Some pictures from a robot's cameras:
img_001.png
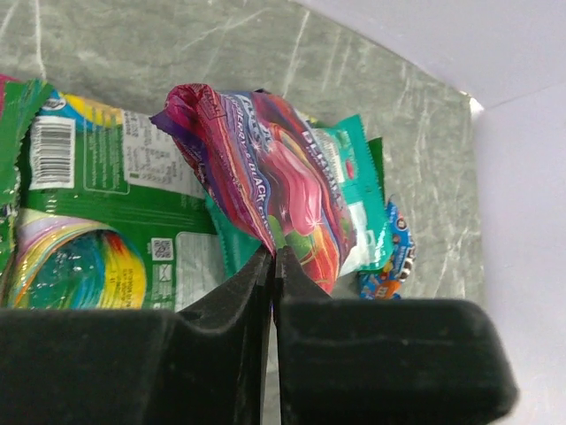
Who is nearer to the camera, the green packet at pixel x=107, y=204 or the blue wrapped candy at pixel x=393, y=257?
green packet
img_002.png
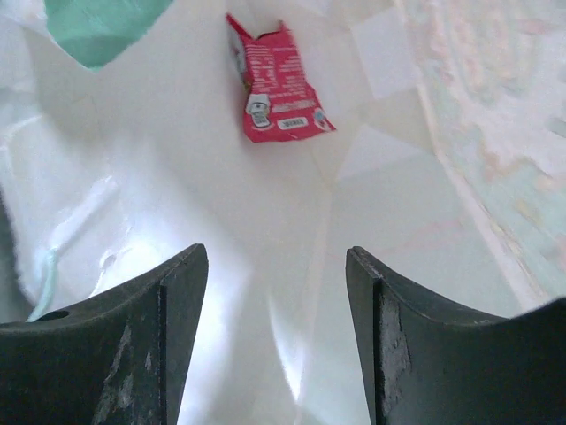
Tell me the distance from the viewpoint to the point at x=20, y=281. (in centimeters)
12.9
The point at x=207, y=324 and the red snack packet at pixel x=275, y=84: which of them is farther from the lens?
red snack packet at pixel x=275, y=84
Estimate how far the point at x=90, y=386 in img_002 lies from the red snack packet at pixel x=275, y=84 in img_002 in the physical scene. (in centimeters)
24.4
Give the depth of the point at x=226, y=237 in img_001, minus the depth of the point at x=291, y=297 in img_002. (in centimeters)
-9.2
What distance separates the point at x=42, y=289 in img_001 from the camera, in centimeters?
14.9
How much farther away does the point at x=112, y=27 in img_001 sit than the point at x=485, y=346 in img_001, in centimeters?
22.3
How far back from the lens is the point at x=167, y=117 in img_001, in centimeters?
15.0
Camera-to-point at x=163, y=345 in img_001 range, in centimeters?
3.2
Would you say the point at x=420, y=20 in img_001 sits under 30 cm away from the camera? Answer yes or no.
no
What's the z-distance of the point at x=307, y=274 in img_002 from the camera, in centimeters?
31.9
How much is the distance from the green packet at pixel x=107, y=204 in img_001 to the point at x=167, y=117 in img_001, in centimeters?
5.4
